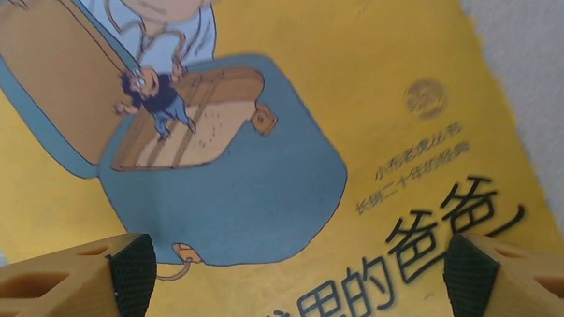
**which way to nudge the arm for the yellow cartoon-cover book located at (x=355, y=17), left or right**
right

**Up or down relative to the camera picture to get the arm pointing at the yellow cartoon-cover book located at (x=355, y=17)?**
up

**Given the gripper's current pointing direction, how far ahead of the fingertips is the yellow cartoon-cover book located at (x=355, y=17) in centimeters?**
1.9

